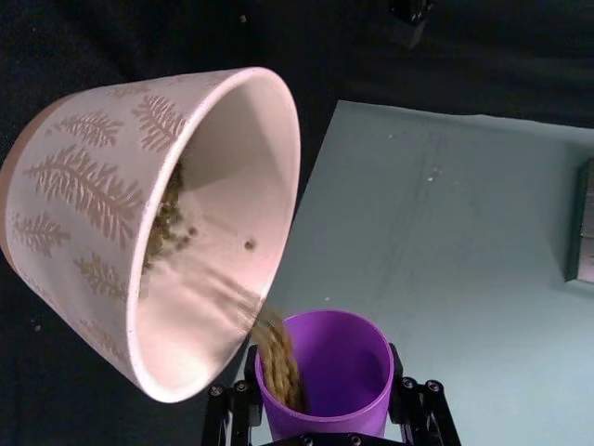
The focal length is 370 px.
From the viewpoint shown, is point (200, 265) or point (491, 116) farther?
point (491, 116)

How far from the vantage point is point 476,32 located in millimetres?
658

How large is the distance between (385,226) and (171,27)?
0.643 m

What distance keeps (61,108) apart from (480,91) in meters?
0.783

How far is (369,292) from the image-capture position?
2.395 ft

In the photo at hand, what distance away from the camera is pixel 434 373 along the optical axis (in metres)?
0.671

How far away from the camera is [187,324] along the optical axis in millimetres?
177

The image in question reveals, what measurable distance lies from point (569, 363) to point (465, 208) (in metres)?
0.327

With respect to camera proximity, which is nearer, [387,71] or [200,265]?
[200,265]

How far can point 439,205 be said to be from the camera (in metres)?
0.754

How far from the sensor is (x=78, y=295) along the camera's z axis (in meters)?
0.099

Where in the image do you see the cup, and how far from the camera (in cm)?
[325, 371], 16.0 cm

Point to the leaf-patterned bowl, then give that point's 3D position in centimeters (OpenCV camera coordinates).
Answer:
[213,233], at (-4.6, 0.5, 20.3)

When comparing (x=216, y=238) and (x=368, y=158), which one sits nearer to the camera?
(x=216, y=238)

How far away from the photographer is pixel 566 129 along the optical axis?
0.750m

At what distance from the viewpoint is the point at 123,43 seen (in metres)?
0.154

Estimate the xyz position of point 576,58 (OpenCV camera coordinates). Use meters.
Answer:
(0.496, -0.294, 0.642)

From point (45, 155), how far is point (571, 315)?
81.7 cm

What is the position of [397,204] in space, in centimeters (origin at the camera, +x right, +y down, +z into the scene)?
(21.3, -4.0, 76.9)
